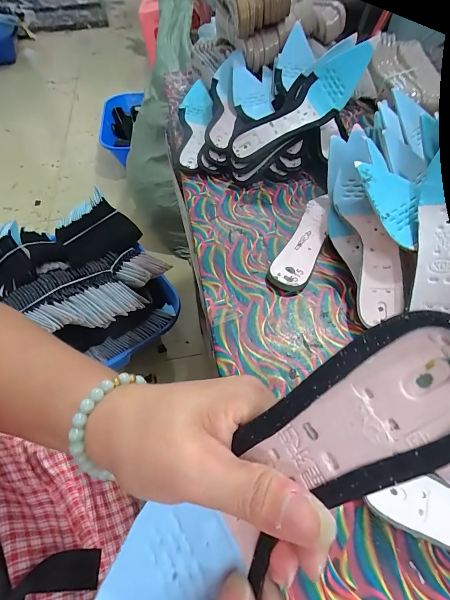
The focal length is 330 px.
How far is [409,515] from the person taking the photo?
23.6cm

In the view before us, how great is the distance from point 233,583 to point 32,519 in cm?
20.7

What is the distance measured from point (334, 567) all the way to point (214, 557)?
125mm

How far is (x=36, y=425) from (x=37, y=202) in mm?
1728

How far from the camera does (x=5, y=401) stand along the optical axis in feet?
0.660

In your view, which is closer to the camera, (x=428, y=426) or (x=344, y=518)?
(x=428, y=426)

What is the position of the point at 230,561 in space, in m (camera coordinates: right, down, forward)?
(0.003, 0.125, 0.159)

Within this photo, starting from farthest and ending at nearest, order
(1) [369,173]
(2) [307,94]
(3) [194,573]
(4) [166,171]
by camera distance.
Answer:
1. (4) [166,171]
2. (2) [307,94]
3. (1) [369,173]
4. (3) [194,573]

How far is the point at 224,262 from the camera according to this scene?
1.345ft

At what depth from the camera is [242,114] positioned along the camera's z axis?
1.901 feet

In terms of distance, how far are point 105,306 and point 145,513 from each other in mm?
765

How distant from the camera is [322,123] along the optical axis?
49.0 centimetres

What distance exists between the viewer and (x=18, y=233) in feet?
3.428

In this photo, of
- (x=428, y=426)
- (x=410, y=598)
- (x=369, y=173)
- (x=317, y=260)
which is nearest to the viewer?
(x=428, y=426)

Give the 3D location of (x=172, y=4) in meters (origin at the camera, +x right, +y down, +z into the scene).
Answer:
(-0.204, -1.154, 1.298)

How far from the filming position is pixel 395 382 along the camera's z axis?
0.406 ft

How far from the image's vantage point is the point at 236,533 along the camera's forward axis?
0.527 ft

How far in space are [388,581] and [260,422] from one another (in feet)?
0.619

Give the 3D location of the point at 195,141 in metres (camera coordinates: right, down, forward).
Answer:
(-0.050, -0.270, 0.564)

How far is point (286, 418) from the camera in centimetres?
14.2

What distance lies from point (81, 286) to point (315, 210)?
682mm

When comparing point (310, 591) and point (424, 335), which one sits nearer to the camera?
point (424, 335)

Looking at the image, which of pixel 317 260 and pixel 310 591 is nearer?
pixel 310 591
